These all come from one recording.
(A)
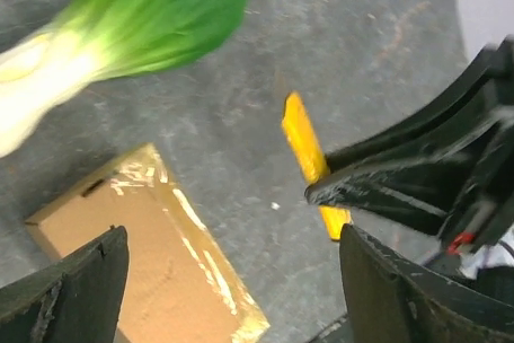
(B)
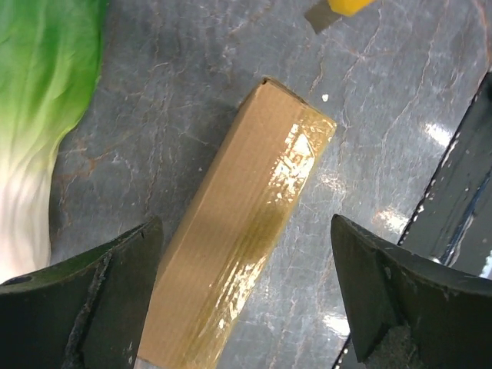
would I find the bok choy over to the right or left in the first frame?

left

